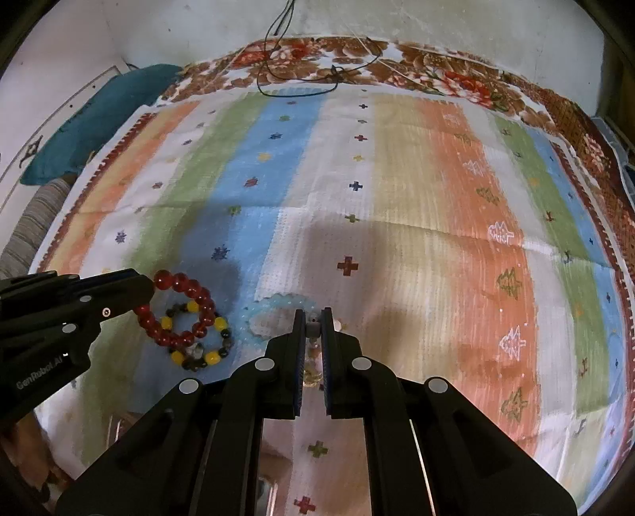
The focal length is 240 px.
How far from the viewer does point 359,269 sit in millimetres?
234

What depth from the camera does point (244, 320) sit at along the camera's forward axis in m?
0.219

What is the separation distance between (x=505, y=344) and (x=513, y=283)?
0.242 feet

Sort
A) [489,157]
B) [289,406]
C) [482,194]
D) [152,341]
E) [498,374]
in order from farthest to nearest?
[489,157], [482,194], [152,341], [498,374], [289,406]

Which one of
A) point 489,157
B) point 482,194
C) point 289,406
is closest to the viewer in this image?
point 289,406

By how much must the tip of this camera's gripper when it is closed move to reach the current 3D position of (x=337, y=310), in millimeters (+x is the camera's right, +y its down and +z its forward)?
(17, 9, 88)

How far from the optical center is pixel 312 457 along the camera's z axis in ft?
0.498

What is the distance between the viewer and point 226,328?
0.710ft

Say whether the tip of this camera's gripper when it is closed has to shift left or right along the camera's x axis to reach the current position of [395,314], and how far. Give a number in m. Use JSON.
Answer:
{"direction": "right", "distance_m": 0.070}

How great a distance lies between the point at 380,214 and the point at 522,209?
0.236 m

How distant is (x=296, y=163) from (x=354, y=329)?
0.777ft

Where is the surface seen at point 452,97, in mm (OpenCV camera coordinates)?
(333, -398, 433)

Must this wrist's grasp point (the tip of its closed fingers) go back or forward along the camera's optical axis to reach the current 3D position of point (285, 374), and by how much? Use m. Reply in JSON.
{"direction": "back", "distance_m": 0.052}

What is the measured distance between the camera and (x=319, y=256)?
246mm

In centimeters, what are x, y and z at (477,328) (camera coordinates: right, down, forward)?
(15.6, 6.7, 19.4)

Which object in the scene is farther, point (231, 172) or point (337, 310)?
point (231, 172)

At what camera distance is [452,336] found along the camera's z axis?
0.194 metres

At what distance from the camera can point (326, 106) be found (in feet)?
1.348

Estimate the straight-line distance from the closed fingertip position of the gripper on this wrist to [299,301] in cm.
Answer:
9.6

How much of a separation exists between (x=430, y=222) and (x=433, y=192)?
54 millimetres

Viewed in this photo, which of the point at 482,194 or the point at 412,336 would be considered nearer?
the point at 412,336

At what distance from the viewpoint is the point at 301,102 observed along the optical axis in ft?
1.409

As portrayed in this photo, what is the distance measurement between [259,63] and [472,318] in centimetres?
84.4

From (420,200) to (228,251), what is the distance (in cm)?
23.5

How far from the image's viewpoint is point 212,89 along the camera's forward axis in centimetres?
53.7

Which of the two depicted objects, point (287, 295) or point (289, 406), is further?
point (287, 295)

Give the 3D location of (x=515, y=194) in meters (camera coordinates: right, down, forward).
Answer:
(0.311, -0.102, 0.278)
